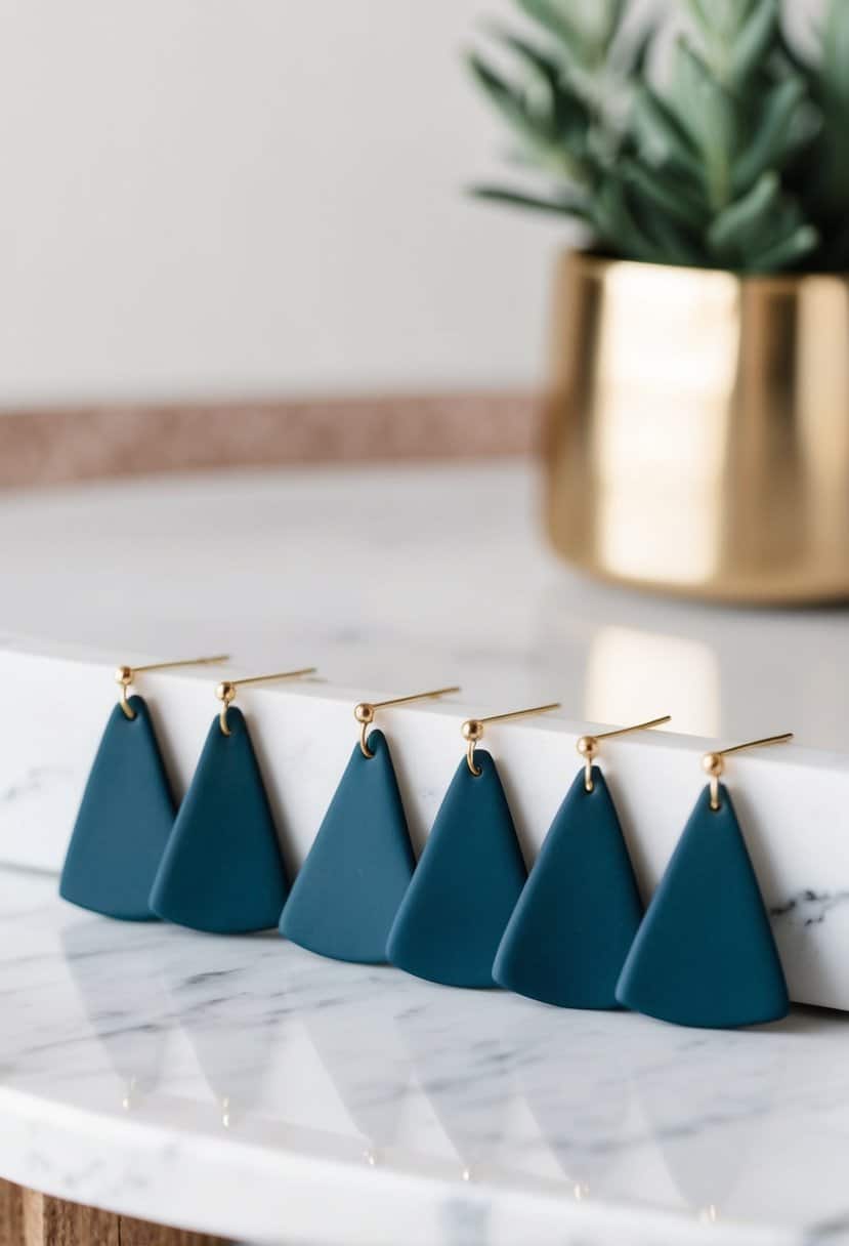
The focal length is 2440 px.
**What's the camera's distance to the teal pendant charm at x=576, y=909? Tell me briefly.**
33.3 cm, roughly.

**Which has the larger distance to the camera, the spot at pixel x=651, y=300 or the teal triangular earring at x=709, y=926? Tell me briefly.**
The more distant is the spot at pixel x=651, y=300.

**What's the additional depth of the spot at pixel x=617, y=216 compared with the spot at pixel x=613, y=764? Tell me briefly.**
It's 7.9 cm farther away.

**What distance separates the gold earring post at x=156, y=665 from the camera? Tell me briefly.**
Somewhere near 36.3 cm.

